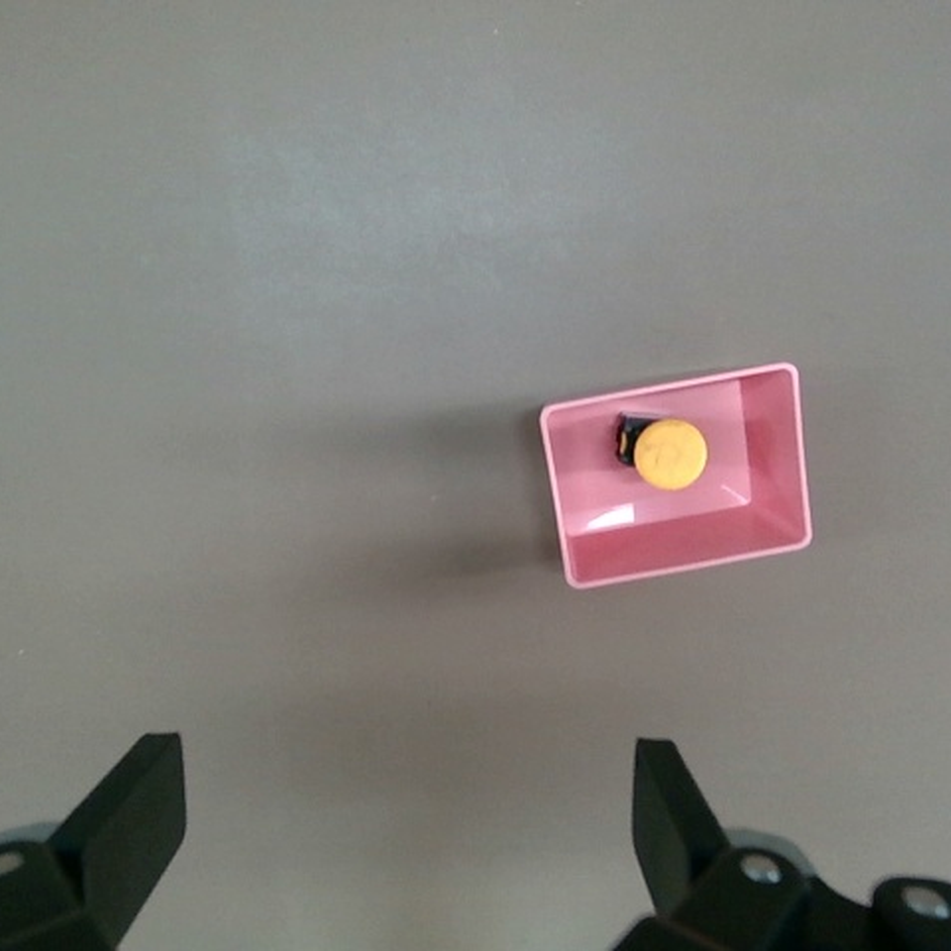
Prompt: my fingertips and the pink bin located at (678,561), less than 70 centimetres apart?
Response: yes

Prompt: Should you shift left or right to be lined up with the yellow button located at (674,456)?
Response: right

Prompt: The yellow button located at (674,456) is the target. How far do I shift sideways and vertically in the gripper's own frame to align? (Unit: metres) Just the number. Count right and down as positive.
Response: [0.126, -0.042]

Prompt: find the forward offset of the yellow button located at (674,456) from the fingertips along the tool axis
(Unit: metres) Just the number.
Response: 0.256

